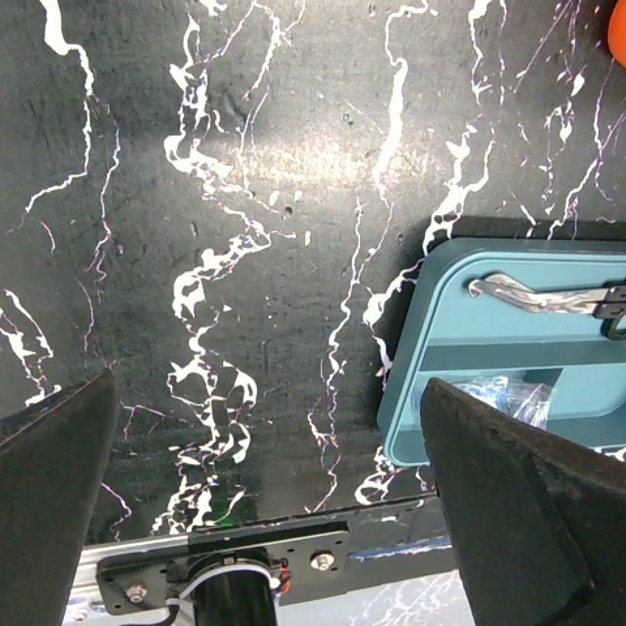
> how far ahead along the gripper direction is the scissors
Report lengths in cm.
Still 13.1 cm.
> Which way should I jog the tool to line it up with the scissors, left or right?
That's right.
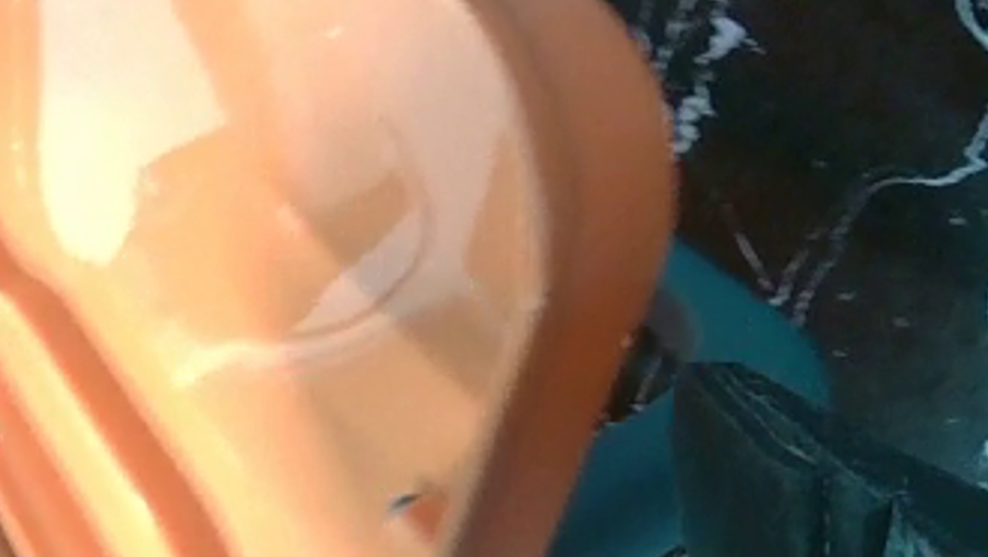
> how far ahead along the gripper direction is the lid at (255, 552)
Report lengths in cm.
Still 0.9 cm.
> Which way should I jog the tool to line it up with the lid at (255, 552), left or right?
That's left.
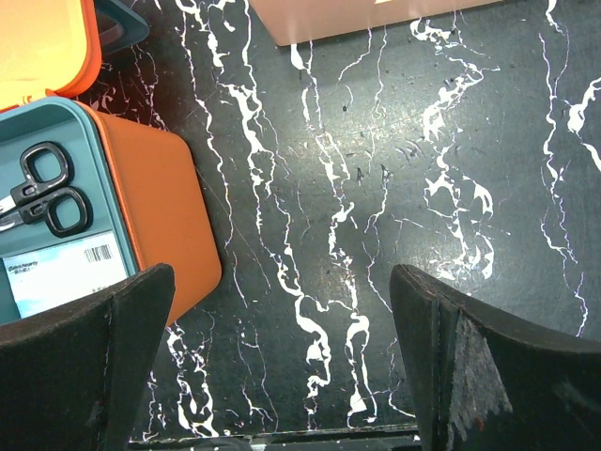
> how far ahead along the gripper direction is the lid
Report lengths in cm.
Still 16.9 cm.
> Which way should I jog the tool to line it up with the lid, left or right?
That's left.
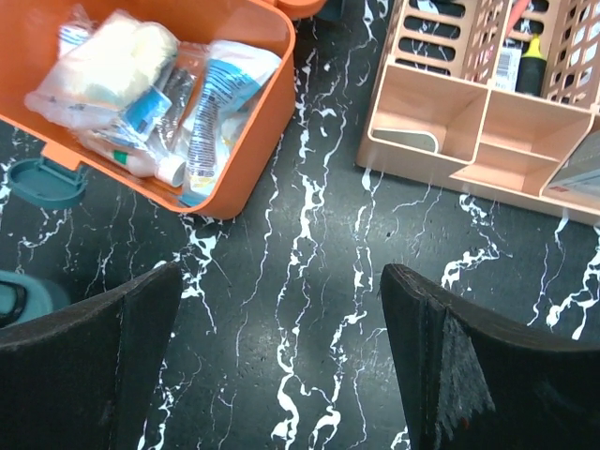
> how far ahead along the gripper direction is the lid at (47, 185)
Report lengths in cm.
Still 10.4 cm.
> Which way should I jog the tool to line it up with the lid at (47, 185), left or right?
That's left.
